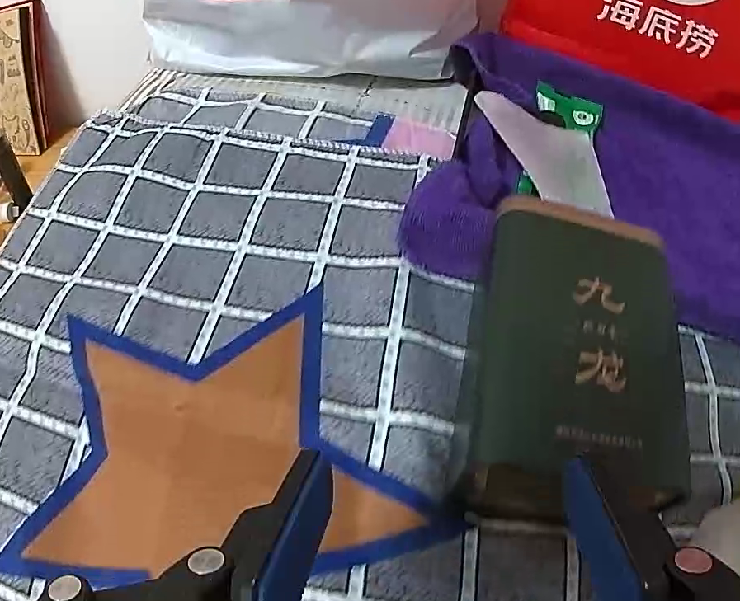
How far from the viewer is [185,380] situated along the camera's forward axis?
210 mm

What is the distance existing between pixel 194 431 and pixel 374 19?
0.266 m

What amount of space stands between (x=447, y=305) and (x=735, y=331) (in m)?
0.167

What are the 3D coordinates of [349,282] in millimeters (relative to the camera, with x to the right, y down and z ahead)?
(-10, -9, 247)

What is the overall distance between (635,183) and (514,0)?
0.553 ft

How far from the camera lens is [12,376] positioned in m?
0.200

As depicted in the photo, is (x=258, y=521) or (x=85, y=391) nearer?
(x=258, y=521)

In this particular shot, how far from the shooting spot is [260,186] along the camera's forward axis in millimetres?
283

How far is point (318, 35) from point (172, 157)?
12.1 cm

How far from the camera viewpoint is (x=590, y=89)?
34.4 centimetres

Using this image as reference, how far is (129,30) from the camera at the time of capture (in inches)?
19.62

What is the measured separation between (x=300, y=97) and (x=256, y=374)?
0.685 ft

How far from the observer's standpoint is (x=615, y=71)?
340 millimetres

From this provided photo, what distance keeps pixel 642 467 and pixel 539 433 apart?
0.120 feet

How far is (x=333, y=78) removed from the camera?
0.351 m

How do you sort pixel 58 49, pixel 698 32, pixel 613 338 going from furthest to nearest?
pixel 58 49
pixel 698 32
pixel 613 338

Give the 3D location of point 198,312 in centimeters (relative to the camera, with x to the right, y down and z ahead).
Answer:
(-8.2, 0.5, 23.2)

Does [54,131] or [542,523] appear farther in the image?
[54,131]

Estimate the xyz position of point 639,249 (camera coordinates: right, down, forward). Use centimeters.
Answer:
(11.3, -2.3, 19.2)

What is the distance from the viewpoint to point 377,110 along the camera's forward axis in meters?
0.331

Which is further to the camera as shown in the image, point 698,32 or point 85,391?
point 698,32

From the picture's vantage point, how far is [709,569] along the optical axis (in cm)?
6.0

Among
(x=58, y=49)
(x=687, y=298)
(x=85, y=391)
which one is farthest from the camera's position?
(x=58, y=49)
